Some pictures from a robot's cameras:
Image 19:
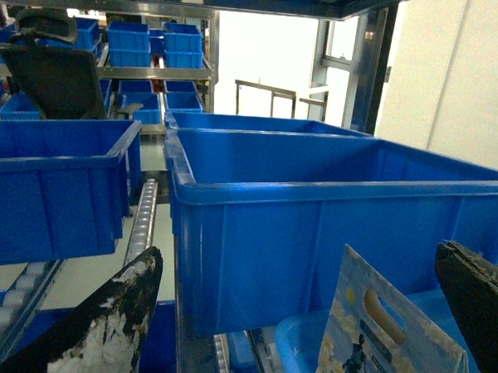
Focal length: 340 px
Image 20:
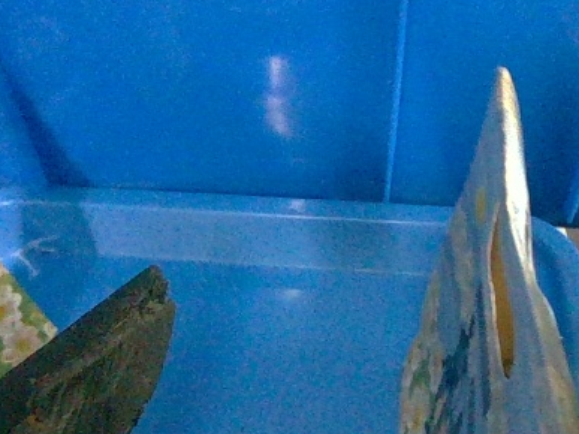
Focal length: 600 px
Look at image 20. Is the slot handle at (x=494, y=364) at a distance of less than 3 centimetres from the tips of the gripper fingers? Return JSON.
{"value": false}
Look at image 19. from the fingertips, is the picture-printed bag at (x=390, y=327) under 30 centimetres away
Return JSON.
{"value": true}
